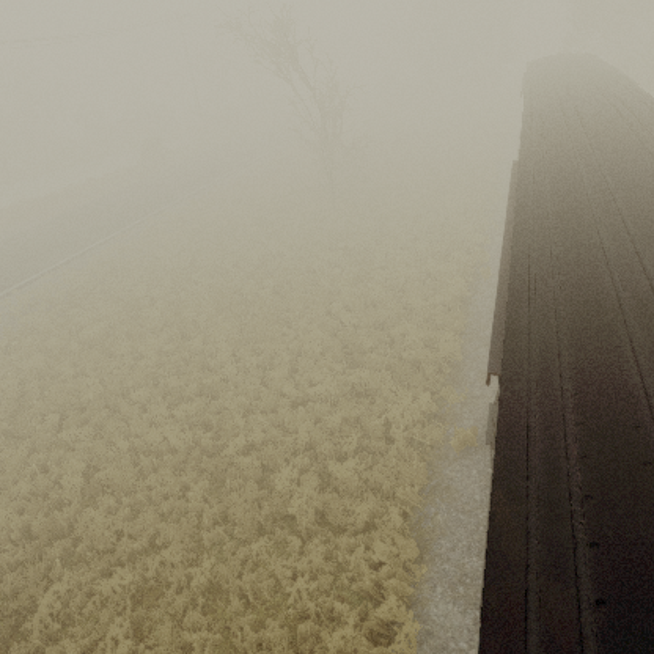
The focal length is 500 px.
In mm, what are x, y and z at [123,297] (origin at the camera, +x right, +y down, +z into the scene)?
(-8001, -1186, 19138)

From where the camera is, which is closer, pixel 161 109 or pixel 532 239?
pixel 532 239

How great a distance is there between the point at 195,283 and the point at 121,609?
1312 centimetres

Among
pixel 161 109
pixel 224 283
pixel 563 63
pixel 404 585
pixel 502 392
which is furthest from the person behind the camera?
pixel 161 109

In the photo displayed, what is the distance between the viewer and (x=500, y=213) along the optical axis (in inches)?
867

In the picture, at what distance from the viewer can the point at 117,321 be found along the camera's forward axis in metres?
17.0

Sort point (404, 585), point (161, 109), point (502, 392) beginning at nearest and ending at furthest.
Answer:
point (502, 392)
point (404, 585)
point (161, 109)

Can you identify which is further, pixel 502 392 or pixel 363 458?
pixel 363 458

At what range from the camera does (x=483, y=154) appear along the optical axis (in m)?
31.6

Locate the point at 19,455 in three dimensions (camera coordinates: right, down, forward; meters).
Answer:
(-7.21, 2.96, 11.60)

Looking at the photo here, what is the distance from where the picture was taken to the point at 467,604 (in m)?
8.04

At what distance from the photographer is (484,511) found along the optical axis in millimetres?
9357

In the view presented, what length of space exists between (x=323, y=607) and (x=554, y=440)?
6.15 m

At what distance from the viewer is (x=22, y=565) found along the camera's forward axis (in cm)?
973

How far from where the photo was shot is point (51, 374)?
1515cm

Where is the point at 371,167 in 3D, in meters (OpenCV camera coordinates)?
(2.88, -10.52, 32.30)

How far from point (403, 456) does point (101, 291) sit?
48.7ft

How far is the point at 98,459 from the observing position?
1142cm

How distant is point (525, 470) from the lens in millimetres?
3614

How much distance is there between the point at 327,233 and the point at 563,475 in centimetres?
1967

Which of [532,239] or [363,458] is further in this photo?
[363,458]

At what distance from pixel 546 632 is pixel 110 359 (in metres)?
14.6
